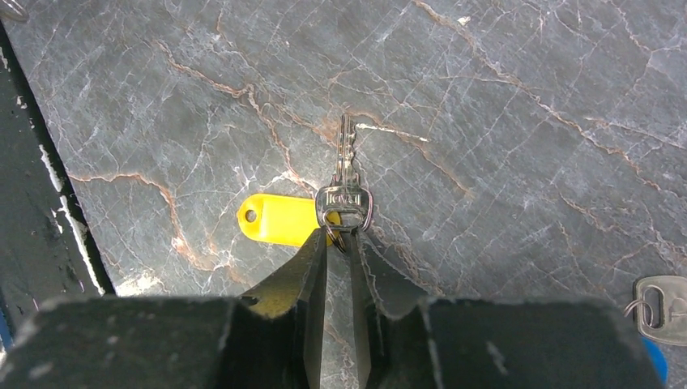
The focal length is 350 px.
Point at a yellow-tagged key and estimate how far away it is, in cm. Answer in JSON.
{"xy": [278, 219], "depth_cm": 16.1}
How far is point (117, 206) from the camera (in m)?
0.181
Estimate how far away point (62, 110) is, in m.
0.193
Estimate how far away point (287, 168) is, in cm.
16.4
